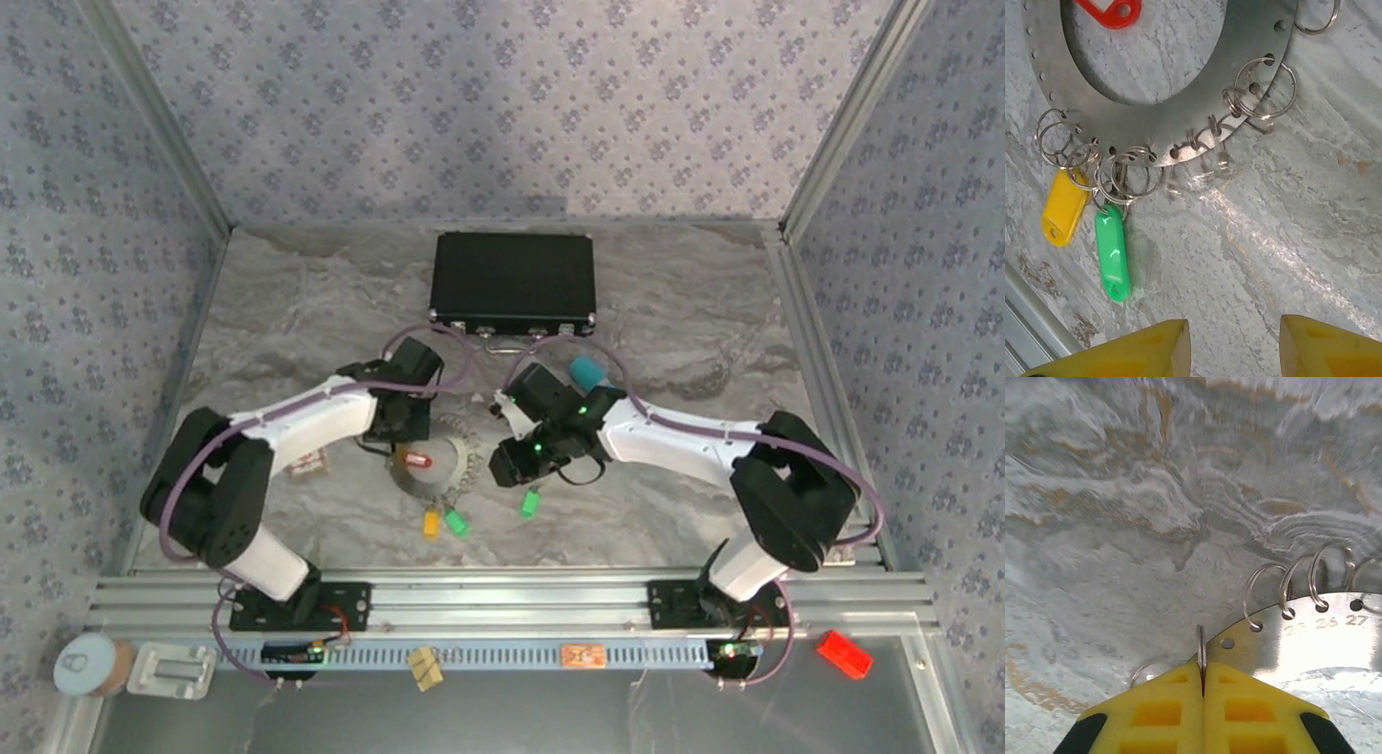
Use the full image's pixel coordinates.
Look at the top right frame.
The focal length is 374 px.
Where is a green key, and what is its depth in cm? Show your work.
Location: (1114, 251)
Edges: (1106, 203), (1118, 302)
Apparent span = sqrt((1118 - 1106)^2 + (302 - 203)^2) = 100 px
True span: about 5.0 cm
Depth = focal length * true span / apparent span = 374 * 5.0 / 100 = 18.7 cm
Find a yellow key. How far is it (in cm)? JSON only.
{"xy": [1064, 208], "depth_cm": 19.4}
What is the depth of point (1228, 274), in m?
0.160
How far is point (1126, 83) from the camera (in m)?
0.170
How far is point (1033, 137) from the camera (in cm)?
20.4
